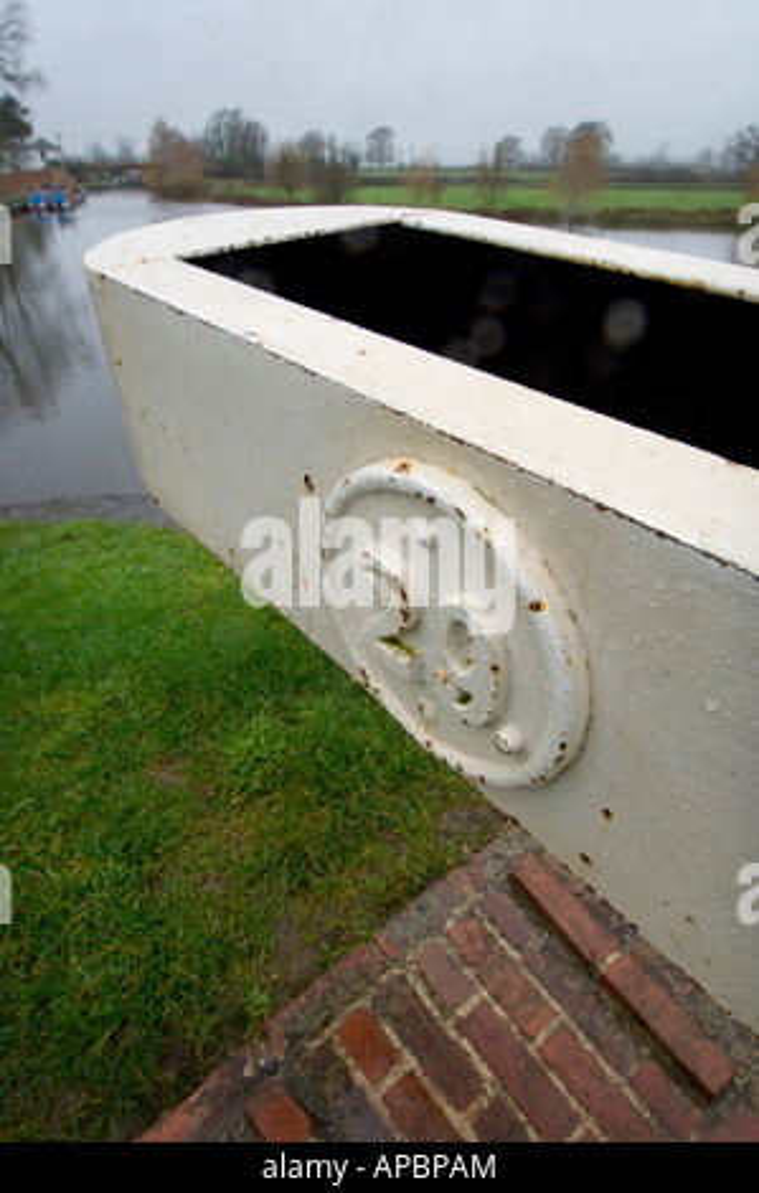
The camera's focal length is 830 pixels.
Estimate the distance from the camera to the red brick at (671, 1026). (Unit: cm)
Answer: I'd say 95.7cm.
